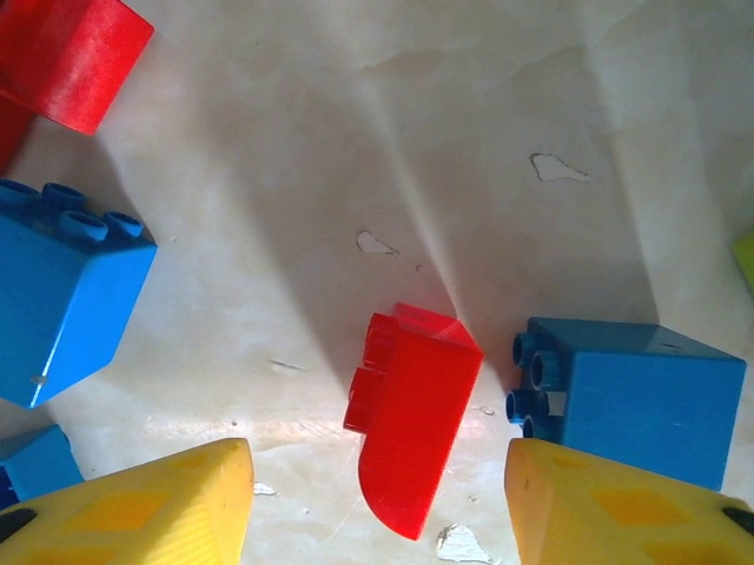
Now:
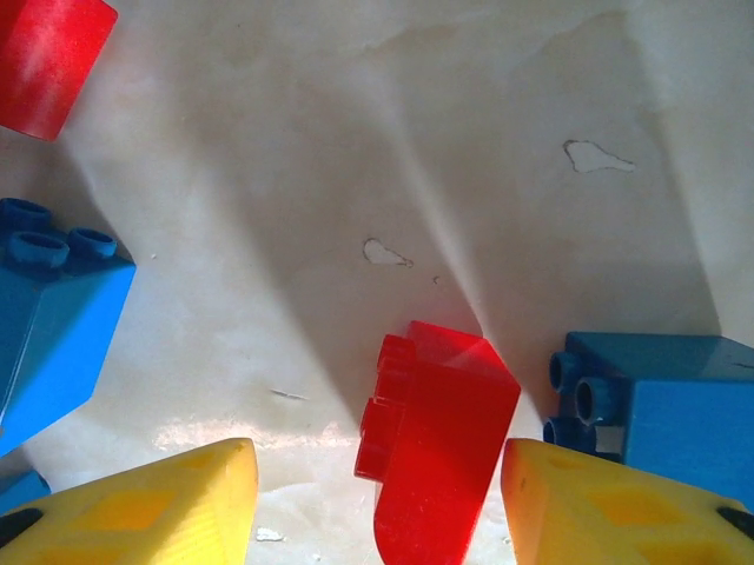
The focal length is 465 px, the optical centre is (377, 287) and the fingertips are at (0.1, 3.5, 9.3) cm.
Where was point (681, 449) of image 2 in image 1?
[613, 410]
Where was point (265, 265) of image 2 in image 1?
[271, 250]
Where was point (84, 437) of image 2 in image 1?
[103, 397]
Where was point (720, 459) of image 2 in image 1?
[644, 419]
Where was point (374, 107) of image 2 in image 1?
[369, 118]
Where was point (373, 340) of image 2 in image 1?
[362, 318]
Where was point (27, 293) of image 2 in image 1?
[74, 264]
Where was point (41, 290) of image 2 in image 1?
[87, 260]
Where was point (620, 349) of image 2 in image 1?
[572, 331]
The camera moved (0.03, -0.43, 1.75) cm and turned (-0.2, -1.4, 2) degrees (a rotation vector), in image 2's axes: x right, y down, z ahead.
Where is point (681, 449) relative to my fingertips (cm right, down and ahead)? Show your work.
Same point in image 1: (613, 410)
Lens distortion: small
Corrected for the turn = (613, 410) rotated by (0.2, 1.4, -2) degrees = (631, 401)
Disparity in x = 631 − 681 = -50 px
Pixels from centre = 631 − 377 = 254 px
Depth = (focal length × move right − pixels from centre × move ahead) / disparity = (465 × 0.03 − 254 × 1.75) / (-50) = (13.95 − 444.5) / (-50) = -430.55 / (-50) = 8.6 cm
Right of the camera = (x − centre x) × depth / focal length = (681 − 377) × 8.6 / 465 = 5.6 cm
Down from the camera = (y − centre y) × depth / focal length = (449 − 287) × 8.6 / 465 = 3.0 cm
From the fingertips = (right, down, depth) − fingertips = (5.6, 3.0, 8.6) − (0.1, 3.5, 9.3) = (5.5, -0.5, -0.7) cm
Is that point where the fingertips would close? no
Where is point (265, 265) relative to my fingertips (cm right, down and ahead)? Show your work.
Same point in image 1: (271, 250)
Lens distortion: small
Corrected for the turn = (271, 250) rotated by (0.2, 1.4, -2) degrees = (282, 252)
Disparity in x = 282 − 265 = 17 px
Pixels from centre = 282 − 377 = -95 px
Depth = (focal length × move right − pixels from centre × move ahead) / disparity = (465 × 0.03 − (-95) × 1.75) / 17 = (13.95 − (-166.25)) / 17 = 180.2 / 17 = 10.6 cm
Right of the camera = (x − centre x) × depth / focal length = (265 − 377) × 10.6 / 465 = -2.6 cm
Down from the camera = (y − centre y) × depth / focal length = (265 − 287) × 10.6 / 465 = -0.5 cm
From the fingertips = (right, down, depth) − fingertips = (-2.6, -0.5, 10.6) − (0.1, 3.5, 9.3) = (-2.7, -4.0, 1.3) cm
Is that point where the fingertips would close? no
